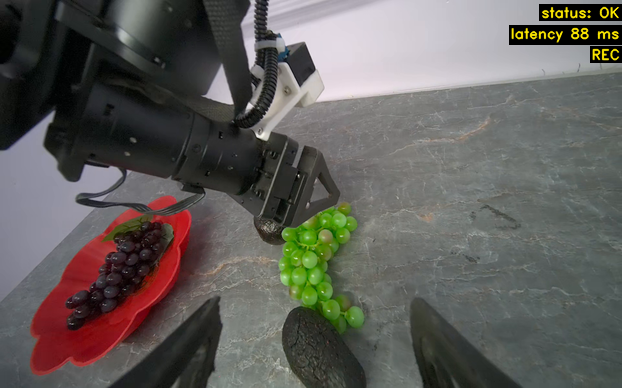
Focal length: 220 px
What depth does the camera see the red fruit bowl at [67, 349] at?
0.291 m.
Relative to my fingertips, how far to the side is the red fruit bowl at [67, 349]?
0.328 m to the left.
